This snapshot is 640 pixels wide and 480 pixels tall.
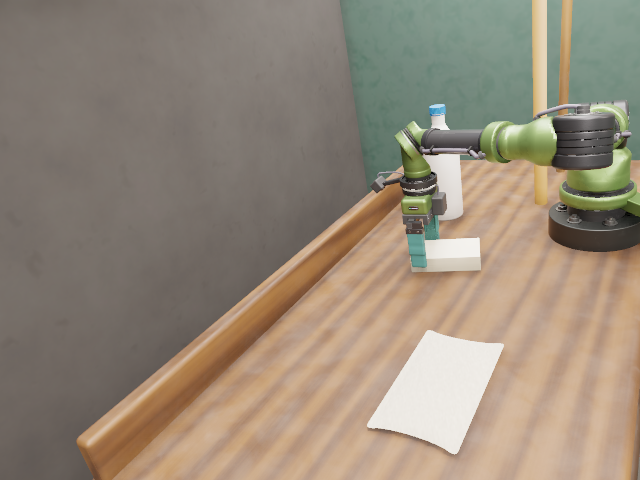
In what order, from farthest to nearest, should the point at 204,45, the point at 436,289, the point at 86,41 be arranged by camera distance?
the point at 204,45 > the point at 86,41 > the point at 436,289

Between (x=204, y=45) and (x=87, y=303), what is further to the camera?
(x=204, y=45)

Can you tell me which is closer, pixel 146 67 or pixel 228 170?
pixel 146 67

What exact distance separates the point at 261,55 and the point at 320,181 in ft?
1.687

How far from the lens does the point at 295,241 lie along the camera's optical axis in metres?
1.812

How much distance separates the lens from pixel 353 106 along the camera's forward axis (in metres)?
2.070

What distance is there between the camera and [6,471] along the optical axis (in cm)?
103.9

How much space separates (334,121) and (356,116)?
173mm

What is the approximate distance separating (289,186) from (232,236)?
317mm

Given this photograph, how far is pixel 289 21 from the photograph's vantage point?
1.680m

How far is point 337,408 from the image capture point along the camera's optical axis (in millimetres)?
717

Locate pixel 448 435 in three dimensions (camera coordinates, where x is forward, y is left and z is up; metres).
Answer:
(0.632, -0.157, -0.238)

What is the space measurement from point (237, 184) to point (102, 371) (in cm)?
63.3

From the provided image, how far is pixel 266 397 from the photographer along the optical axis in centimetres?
76.4

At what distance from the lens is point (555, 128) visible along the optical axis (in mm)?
682

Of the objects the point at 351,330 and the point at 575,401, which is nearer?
the point at 575,401

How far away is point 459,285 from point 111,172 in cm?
80.3

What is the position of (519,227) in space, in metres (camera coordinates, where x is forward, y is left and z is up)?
(1.109, -0.427, 0.027)

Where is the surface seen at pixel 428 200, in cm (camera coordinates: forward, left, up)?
(94.3, -19.8, 7.2)

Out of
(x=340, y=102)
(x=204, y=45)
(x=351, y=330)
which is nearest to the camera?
(x=351, y=330)

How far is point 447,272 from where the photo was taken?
0.994 meters

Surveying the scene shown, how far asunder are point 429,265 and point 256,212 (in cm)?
75.7

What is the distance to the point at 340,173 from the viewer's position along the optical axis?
79.89 inches
